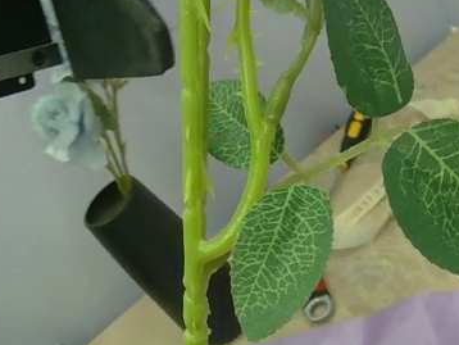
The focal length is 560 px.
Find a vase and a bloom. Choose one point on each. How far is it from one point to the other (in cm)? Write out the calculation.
Vase: at (133, 222), depth: about 54.3 cm
Bloom: at (66, 122), depth: about 45.3 cm
Offset across the image: about 9.0 cm
Depth offset = 54.3 - 45.3 = 9.0 cm
Straight-line distance = sqrt(offset across the image^2 + depth offset^2) = sqrt(9.0^2 + 9.0^2) = 12.7 cm
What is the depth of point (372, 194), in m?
0.650
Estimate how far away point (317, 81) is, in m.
0.764
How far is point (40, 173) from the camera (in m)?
0.716
